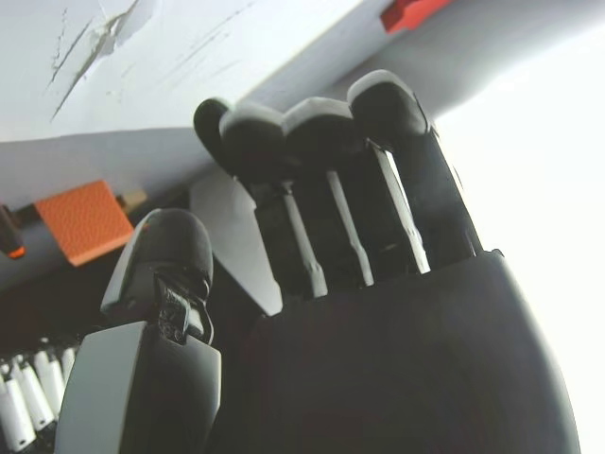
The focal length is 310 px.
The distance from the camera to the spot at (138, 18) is 12.6 centimetres.
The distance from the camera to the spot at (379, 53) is 34.7 centimetres.
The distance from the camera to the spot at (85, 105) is 16.6 centimetres.
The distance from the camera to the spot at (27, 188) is 23.4 centimetres.
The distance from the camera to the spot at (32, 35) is 10.7 centimetres.
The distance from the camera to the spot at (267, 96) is 30.2 centimetres.
